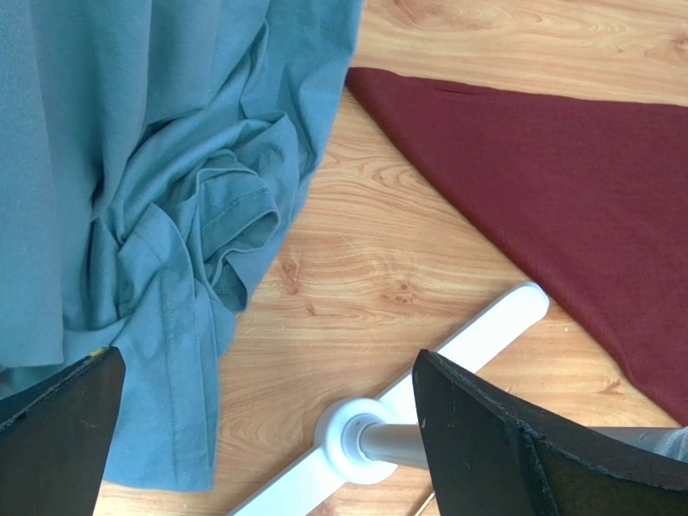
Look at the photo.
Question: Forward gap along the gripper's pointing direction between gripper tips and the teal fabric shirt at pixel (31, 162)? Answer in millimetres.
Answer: 64

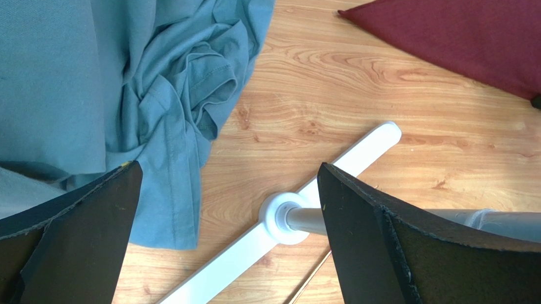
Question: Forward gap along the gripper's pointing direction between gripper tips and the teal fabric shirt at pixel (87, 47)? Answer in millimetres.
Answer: 66

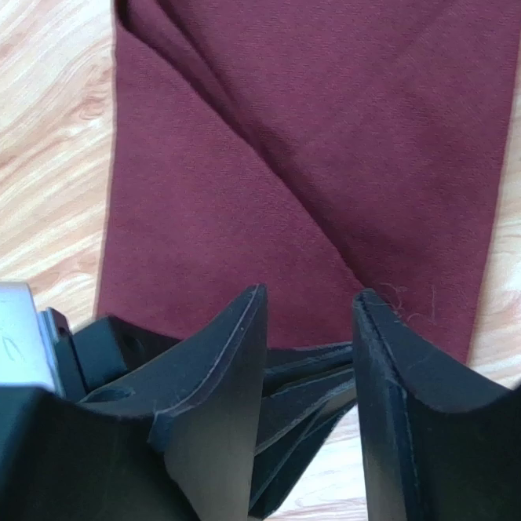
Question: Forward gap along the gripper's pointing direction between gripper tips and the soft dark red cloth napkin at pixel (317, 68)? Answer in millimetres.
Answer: 163

